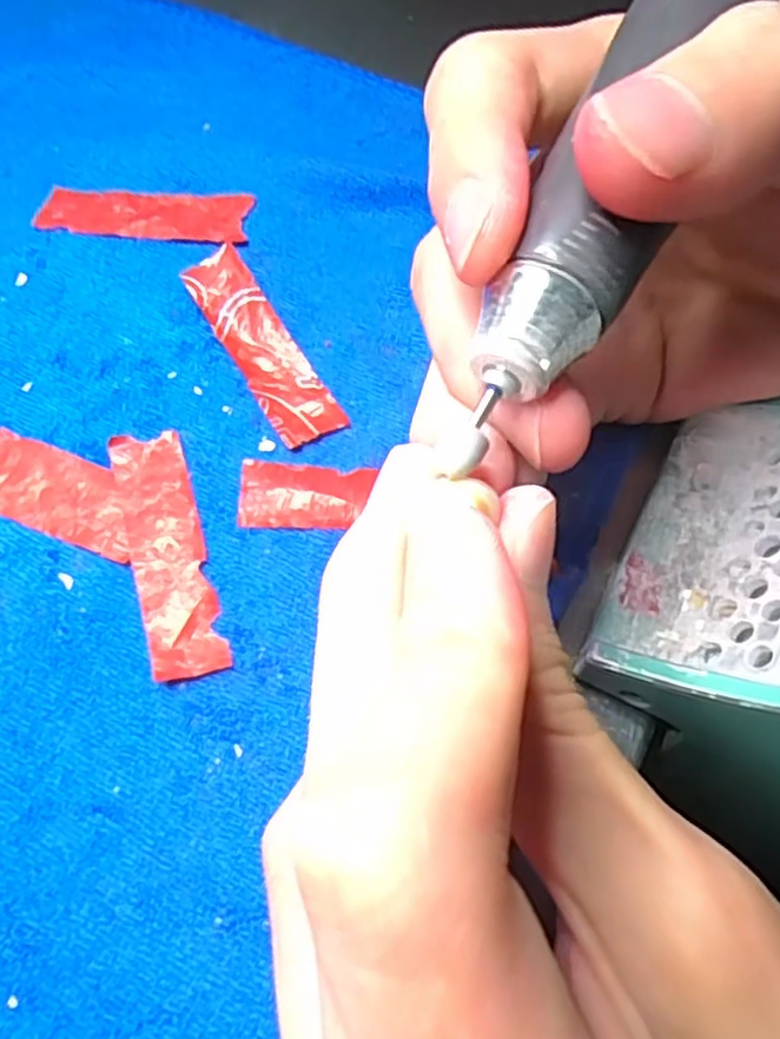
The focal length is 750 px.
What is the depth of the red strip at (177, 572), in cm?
16.4
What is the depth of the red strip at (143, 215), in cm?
20.8
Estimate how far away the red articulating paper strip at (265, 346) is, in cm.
18.6
